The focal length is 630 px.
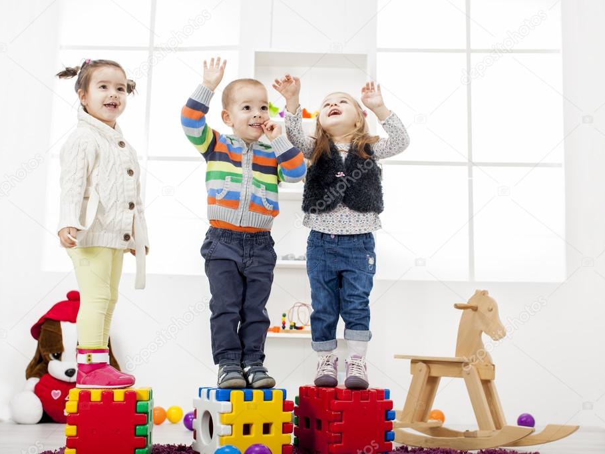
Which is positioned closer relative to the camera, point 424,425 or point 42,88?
point 424,425

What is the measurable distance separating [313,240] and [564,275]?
1.75 m

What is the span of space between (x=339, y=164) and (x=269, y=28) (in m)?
1.55

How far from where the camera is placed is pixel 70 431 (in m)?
1.81

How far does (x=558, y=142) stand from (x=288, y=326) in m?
1.76

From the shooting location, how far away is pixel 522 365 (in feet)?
10.6

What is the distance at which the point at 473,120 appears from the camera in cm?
347

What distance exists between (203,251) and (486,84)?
83.9 inches

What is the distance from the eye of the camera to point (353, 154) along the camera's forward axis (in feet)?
7.40

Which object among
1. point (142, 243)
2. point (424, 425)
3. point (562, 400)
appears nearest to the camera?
point (142, 243)

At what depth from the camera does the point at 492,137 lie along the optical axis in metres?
3.48

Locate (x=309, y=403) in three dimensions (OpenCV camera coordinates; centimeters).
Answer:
(2, 57, 205)

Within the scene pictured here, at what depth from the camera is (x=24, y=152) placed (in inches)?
131

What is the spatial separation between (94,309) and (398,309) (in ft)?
5.80

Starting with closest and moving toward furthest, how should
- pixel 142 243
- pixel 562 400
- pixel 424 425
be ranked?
pixel 142 243 < pixel 424 425 < pixel 562 400

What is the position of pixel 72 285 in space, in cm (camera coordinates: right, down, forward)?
(-120, 31, 330)

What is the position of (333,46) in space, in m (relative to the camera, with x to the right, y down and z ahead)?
(0.17, -0.99, 3.46)

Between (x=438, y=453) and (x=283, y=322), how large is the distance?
3.50ft

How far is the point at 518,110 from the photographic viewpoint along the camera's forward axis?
348 centimetres

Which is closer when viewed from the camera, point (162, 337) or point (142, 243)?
point (142, 243)

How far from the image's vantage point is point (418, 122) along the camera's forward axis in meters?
3.47

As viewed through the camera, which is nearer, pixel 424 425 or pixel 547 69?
pixel 424 425

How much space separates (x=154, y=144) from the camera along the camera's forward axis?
345 centimetres
